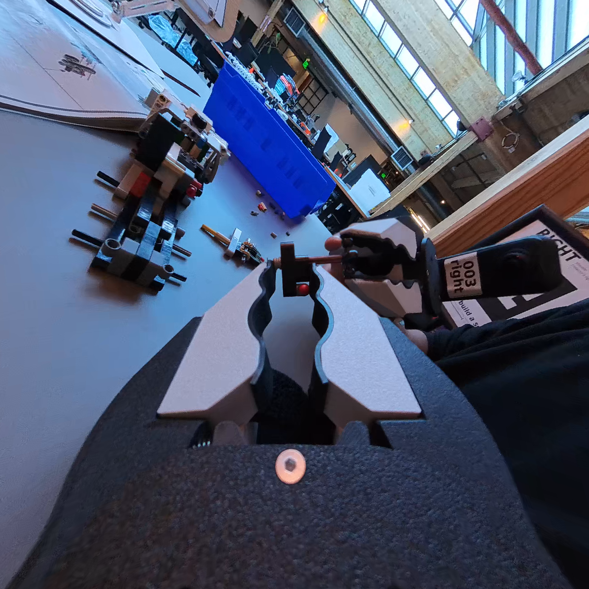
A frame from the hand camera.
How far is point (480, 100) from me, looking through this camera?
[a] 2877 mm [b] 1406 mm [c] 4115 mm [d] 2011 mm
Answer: c
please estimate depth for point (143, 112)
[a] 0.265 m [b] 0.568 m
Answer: a
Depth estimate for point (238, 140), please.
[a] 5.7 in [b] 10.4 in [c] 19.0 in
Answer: c
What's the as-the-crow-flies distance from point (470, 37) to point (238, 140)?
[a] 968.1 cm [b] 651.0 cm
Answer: b
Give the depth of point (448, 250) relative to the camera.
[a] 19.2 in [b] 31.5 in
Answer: b
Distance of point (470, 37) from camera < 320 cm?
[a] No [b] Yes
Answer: a
